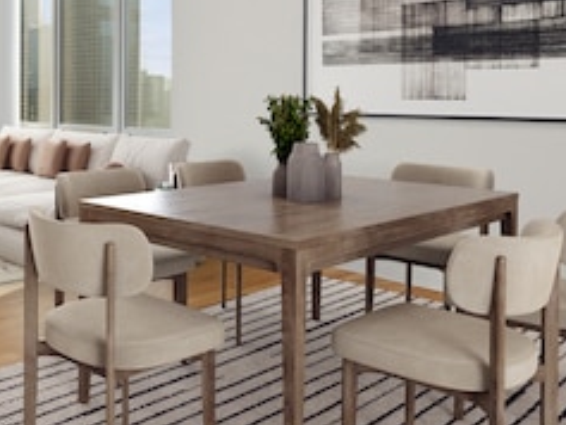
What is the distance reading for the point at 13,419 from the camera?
260 cm

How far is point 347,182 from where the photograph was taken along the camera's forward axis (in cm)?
350

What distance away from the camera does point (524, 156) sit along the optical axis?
4.39m

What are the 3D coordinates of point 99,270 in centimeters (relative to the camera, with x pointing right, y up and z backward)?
(-50, -16, -199)

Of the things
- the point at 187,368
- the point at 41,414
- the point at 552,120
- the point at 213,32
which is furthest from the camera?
the point at 213,32

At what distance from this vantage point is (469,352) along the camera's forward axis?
2.25 m

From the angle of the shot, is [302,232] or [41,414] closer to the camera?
[302,232]

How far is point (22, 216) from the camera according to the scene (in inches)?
182

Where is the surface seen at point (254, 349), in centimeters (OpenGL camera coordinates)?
(-16, -61, -354)

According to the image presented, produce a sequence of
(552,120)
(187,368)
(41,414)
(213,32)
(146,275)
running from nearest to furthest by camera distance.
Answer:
(146,275) < (41,414) < (187,368) < (552,120) < (213,32)

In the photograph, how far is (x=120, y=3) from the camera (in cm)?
676

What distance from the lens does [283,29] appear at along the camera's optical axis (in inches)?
203

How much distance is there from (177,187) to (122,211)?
34.5 inches

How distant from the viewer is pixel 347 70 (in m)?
4.88

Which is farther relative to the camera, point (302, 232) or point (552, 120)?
point (552, 120)

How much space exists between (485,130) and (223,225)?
2.57 m

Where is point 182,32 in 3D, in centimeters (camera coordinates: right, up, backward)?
(-78, 143, -573)

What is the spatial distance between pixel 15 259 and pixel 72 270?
288cm

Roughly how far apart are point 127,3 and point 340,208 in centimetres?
471

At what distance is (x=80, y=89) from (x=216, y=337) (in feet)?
18.3

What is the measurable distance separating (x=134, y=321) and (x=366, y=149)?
2948 millimetres

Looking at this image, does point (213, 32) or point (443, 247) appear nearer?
point (443, 247)

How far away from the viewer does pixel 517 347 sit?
2.33m
